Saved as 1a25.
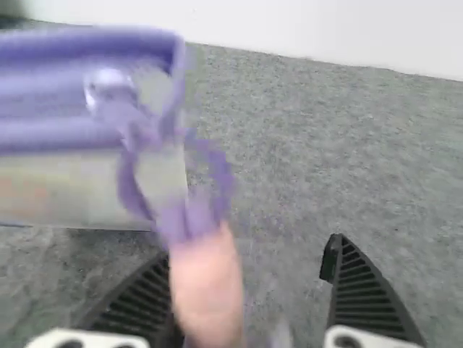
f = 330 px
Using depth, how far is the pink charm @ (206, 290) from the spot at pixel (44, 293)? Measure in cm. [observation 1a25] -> 19.9cm
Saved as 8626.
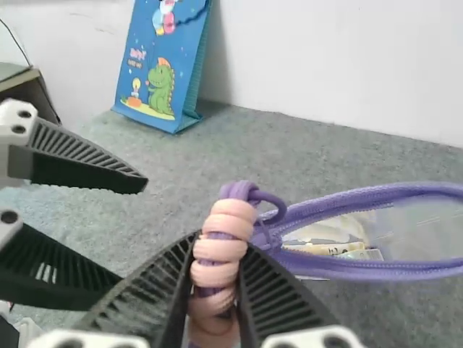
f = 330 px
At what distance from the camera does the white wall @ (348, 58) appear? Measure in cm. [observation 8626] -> 49.4cm
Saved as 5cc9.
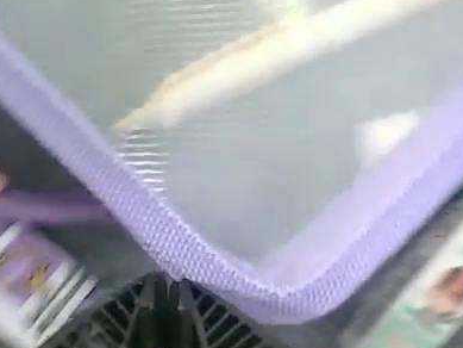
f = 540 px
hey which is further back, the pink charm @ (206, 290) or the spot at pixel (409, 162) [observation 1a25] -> the spot at pixel (409, 162)
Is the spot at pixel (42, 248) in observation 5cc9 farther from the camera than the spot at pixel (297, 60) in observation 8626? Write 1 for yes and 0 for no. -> 0
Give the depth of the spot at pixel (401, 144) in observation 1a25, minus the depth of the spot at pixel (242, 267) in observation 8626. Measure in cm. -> 23.5cm
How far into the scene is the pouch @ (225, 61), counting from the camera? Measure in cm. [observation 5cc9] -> 15.5cm
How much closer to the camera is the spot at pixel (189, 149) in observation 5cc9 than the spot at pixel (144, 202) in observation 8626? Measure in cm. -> 30.4cm
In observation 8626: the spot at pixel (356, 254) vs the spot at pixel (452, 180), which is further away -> the spot at pixel (452, 180)
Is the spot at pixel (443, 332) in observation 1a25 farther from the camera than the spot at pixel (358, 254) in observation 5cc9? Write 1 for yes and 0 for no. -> 1
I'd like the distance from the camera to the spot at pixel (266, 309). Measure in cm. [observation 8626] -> 8.8cm
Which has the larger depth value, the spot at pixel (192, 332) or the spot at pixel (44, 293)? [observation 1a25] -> the spot at pixel (44, 293)
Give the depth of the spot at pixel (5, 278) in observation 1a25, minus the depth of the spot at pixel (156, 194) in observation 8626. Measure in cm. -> -23.5cm
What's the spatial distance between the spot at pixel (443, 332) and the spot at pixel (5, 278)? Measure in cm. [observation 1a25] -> 31.4cm
